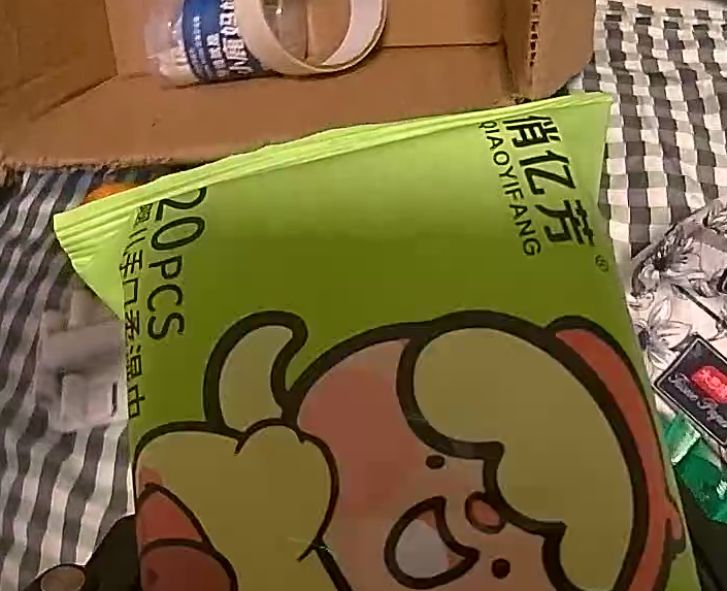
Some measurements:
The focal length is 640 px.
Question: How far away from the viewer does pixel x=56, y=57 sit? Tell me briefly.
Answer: Estimated at 34.1 cm.

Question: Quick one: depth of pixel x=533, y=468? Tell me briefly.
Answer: About 7.3 cm from the camera.

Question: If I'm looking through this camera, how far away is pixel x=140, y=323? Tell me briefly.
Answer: 9.0 cm from the camera.

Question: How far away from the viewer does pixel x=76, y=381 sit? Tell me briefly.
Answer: Roughly 25.8 cm.

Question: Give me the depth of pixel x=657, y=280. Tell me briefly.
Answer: Depth: 21.5 cm.

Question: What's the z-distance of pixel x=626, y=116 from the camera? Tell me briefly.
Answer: About 29.8 cm from the camera.

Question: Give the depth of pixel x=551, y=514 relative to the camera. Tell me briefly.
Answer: 7.1 cm, roughly.

